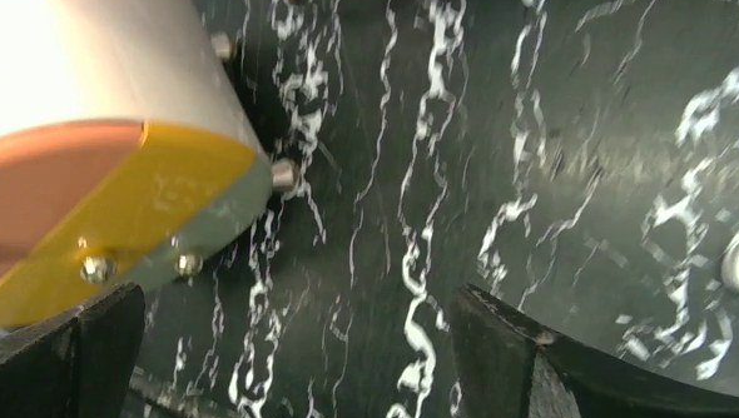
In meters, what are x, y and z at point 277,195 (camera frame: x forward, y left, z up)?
(0.423, 0.073, 0.010)

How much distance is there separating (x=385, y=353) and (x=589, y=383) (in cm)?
30.5

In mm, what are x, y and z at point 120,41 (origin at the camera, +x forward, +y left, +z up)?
(262, 123, 83)

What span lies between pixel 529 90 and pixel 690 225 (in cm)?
11.7

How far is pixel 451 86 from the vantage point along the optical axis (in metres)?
0.365

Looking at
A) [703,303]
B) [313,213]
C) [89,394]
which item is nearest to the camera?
[89,394]

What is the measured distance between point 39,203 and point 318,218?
0.198 meters

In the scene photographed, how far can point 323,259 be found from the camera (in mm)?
401

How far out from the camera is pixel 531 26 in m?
0.345

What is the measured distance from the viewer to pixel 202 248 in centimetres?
38.9

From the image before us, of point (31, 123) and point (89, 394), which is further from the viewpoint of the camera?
point (31, 123)

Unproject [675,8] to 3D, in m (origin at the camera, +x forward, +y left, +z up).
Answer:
(0.312, -0.165, 0.109)

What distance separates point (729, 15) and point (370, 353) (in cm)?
28.6

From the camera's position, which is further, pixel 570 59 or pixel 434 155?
pixel 434 155

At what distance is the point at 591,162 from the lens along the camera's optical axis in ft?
1.067

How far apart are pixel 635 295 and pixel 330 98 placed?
23.9cm

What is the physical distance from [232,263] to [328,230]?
0.315 feet

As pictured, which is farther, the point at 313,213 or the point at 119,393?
the point at 313,213

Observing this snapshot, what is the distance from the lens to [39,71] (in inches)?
9.11

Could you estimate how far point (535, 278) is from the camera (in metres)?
0.335

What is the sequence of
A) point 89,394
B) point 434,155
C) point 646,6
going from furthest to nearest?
1. point 434,155
2. point 646,6
3. point 89,394

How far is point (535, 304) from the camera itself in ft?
1.097

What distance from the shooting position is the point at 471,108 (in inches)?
14.10
